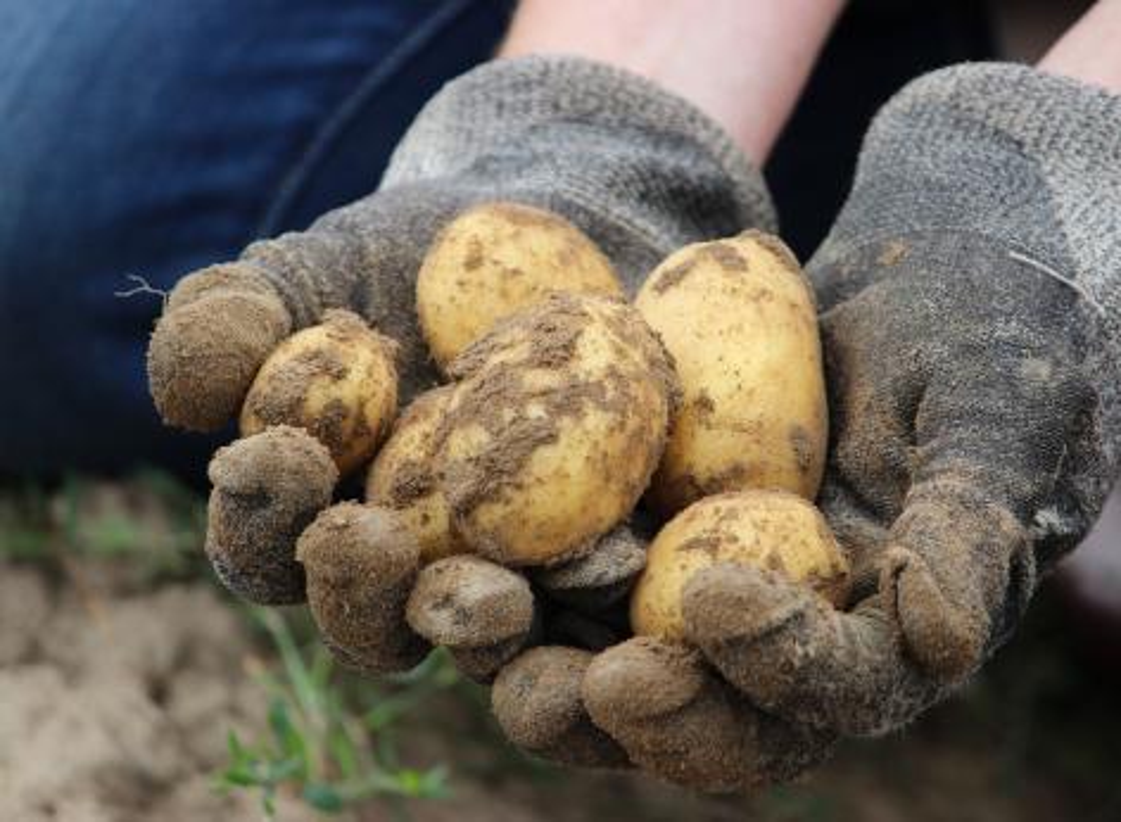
Test: the work glove seen at (374, 276) width greater than 0.3 metres? Answer yes or no.
Answer:
no
What's the physical length of the glove cuff seen at (587, 153) in m? Just the number.
Answer:
0.108
Measure the straight-line distance from the glove cuff seen at (587, 153) to the potato seen at (739, 371). Answer in m. Just the number.
Answer:
0.141
Length of the potato seen at (739, 371) in m? Just the number.
Answer:
0.062
